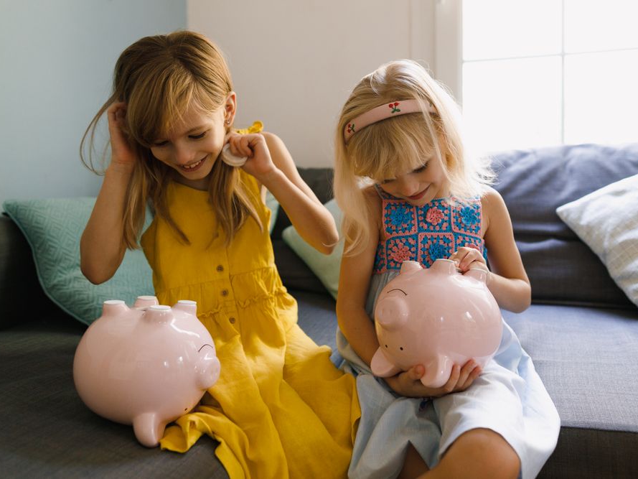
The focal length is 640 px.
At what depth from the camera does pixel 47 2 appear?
6.47 ft

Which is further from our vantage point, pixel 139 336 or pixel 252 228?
pixel 252 228

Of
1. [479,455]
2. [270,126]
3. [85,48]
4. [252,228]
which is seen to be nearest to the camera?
[479,455]

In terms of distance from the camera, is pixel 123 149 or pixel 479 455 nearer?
pixel 479 455

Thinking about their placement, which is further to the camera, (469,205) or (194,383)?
(469,205)

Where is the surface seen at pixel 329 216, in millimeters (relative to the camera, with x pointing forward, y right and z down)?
(1314, 22, -47)

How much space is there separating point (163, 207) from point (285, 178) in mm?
266

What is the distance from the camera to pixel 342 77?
248 centimetres

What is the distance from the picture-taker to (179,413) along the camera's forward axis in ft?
3.24

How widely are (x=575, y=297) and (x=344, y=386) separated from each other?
0.93m

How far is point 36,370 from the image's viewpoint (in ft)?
4.14

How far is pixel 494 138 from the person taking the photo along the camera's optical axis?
7.85ft

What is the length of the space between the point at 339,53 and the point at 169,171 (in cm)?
133

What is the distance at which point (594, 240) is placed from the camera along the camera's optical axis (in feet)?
5.71

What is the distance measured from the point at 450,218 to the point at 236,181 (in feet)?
1.44

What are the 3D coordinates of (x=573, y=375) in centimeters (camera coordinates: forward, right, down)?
(125, 50, 27)

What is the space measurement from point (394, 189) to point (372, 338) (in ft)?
0.91

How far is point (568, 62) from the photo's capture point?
227 cm

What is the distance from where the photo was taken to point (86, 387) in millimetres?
960

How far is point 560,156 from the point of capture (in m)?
1.96

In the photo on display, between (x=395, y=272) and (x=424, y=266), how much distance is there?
0.06 m

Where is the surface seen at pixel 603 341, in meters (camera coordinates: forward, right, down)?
(1.43, 0.64, 0.23)

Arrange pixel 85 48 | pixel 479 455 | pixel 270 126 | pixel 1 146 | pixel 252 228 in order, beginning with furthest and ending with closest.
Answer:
1. pixel 270 126
2. pixel 85 48
3. pixel 1 146
4. pixel 252 228
5. pixel 479 455
